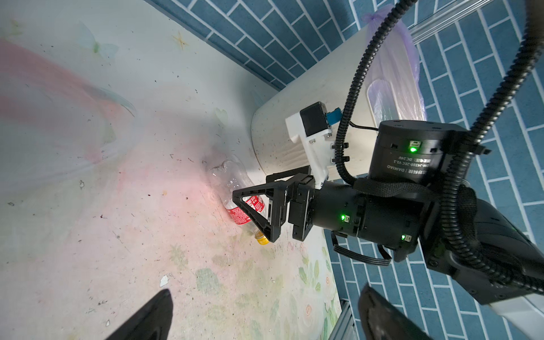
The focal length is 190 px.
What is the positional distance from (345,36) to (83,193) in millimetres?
651

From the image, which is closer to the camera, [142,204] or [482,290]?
[482,290]

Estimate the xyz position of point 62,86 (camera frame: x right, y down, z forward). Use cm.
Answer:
(-21.9, -10.1, 20.6)

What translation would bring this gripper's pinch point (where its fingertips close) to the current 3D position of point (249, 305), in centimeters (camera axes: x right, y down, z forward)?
(-2.7, 14.6, 24.3)

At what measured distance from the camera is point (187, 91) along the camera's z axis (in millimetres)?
336

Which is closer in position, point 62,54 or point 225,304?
point 62,54

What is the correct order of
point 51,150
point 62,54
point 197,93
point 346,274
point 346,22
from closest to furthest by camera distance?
point 51,150 < point 62,54 < point 197,93 < point 346,22 < point 346,274

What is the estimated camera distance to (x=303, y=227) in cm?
22.0

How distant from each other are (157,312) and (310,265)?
51.0 centimetres

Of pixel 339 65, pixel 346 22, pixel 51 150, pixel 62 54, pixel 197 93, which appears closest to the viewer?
pixel 51 150

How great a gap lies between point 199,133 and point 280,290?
1.118 ft

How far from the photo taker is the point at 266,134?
422 mm

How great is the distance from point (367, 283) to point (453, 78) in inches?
24.51

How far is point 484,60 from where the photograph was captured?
18.94 inches

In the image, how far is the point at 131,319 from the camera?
0.259ft

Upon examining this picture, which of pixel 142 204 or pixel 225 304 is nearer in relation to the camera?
pixel 142 204

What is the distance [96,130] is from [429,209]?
369 mm

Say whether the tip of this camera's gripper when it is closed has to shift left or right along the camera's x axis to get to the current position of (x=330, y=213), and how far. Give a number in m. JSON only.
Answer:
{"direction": "right", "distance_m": 0.078}

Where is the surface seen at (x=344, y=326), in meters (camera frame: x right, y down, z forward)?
(0.261, 0.428, 0.620)

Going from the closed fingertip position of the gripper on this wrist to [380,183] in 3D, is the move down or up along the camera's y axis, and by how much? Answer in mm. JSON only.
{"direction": "up", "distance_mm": 53}

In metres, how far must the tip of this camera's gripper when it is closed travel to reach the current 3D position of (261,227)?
0.135

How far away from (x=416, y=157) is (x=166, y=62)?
37.1cm

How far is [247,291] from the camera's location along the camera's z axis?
341mm

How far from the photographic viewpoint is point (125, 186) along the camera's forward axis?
0.230 m

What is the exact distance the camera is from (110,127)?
0.232 metres

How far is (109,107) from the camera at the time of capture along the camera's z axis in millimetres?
236

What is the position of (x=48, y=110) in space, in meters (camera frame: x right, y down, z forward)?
(-0.220, -0.073, 0.194)
